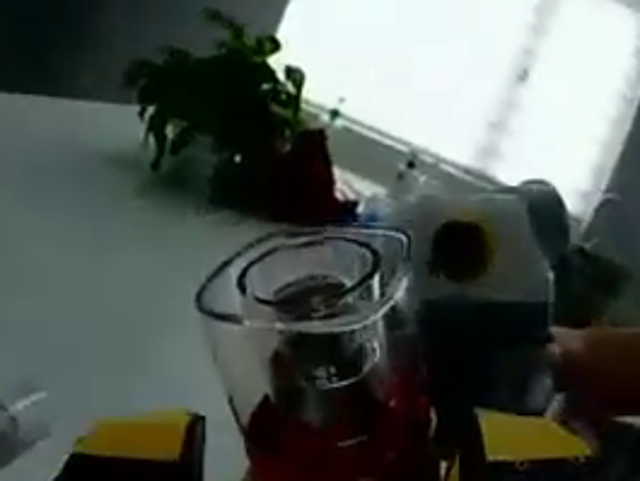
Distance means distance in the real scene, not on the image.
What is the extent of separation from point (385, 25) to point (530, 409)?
7.827ft

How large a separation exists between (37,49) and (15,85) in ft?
0.998

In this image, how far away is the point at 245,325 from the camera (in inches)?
3.92

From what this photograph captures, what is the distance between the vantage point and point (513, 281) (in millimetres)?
204

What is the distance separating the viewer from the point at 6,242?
51.3cm

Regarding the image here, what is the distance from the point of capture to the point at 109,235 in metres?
0.654

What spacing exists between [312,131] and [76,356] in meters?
0.778

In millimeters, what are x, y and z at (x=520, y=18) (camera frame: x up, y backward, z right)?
(1022, -2094, 943)

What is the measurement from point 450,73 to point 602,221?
1.001 m

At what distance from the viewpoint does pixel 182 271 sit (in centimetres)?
65.3

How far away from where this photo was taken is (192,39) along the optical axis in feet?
8.230

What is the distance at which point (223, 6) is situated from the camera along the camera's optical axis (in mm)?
2430

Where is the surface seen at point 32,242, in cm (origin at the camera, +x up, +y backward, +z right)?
(-1.1, -54.4, -34.4)

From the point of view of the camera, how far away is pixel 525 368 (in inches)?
7.42

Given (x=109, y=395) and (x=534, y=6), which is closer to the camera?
(x=109, y=395)

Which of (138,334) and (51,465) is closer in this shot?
(51,465)

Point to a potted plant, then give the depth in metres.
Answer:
[240,112], 0.919 metres

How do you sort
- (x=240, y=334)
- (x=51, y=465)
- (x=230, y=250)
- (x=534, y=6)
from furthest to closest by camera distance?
(x=534, y=6) > (x=230, y=250) > (x=51, y=465) > (x=240, y=334)
